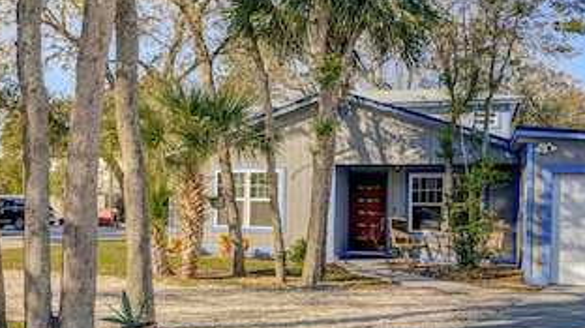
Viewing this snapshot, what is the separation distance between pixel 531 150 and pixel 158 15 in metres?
10.1

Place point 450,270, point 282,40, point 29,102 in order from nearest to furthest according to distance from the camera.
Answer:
point 29,102
point 282,40
point 450,270

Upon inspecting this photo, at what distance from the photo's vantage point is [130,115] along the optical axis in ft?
23.2

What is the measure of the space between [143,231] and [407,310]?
436 cm

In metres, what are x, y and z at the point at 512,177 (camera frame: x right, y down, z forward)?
(5.21, 0.31, 17.34)

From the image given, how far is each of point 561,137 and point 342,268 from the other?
521cm

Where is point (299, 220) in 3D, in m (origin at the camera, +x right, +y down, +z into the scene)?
(0.14, 1.36, 17.27)

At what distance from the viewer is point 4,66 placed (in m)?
19.6

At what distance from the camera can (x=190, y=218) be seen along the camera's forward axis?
13.7 m

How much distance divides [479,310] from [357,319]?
2.00 m

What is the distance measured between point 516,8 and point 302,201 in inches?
256

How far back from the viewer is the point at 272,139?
1374 centimetres

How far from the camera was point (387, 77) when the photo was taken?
2892 cm

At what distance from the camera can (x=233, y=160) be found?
1752 centimetres

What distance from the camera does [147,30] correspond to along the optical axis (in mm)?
18606

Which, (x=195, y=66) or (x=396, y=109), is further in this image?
(x=195, y=66)

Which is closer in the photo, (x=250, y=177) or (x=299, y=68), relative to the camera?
(x=299, y=68)

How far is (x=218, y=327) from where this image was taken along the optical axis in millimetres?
8329

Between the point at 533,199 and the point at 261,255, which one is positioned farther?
the point at 261,255

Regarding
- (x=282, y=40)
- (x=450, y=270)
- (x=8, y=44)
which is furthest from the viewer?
(x=8, y=44)

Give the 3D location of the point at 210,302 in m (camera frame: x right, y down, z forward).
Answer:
(-1.20, 2.03, 10.42)

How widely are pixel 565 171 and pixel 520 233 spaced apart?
3.48 m

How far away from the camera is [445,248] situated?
16.8m
